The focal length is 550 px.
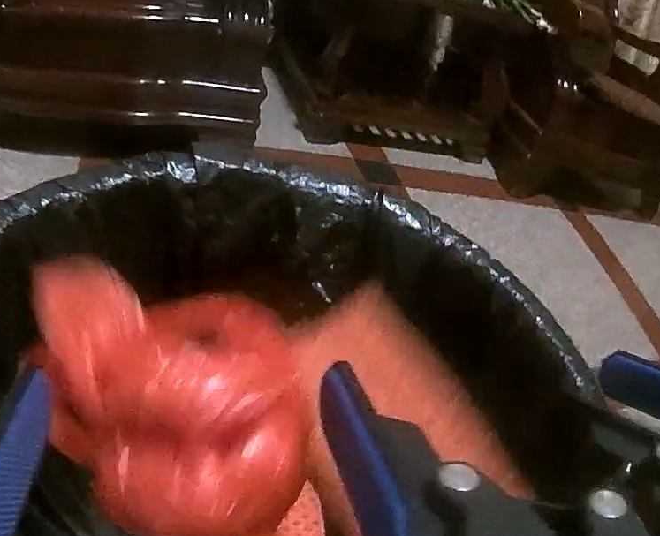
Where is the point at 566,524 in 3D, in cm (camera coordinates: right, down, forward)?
(4.3, 4.3, 7.9)

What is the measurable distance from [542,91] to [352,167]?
645mm

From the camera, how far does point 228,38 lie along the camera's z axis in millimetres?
1074

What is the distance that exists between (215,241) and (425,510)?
9.50 inches

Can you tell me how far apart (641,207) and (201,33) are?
1721 mm

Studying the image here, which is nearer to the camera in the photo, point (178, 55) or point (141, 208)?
point (141, 208)

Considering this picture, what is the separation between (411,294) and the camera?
32.3 centimetres

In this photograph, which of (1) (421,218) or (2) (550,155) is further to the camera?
(2) (550,155)

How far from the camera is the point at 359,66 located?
1438 mm

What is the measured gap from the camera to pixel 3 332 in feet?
0.726

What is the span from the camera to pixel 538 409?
0.274m

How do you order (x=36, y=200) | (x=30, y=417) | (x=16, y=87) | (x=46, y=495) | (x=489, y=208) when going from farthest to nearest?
(x=489, y=208) → (x=16, y=87) → (x=46, y=495) → (x=36, y=200) → (x=30, y=417)

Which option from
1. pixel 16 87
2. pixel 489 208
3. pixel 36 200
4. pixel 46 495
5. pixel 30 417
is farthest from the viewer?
pixel 489 208

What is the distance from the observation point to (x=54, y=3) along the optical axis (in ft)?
3.145

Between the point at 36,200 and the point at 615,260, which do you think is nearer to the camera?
the point at 36,200

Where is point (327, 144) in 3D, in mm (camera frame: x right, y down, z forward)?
(-1, -344, 1500)

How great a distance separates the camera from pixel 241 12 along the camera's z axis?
1.080 meters

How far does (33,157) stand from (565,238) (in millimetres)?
1465

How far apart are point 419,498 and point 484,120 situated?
1.704 meters

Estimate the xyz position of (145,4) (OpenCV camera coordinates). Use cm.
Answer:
(-39.2, -59.8, 106.8)

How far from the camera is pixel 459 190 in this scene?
4.994 feet

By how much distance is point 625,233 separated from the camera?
5.596 feet

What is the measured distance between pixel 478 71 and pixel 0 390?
5.704 ft
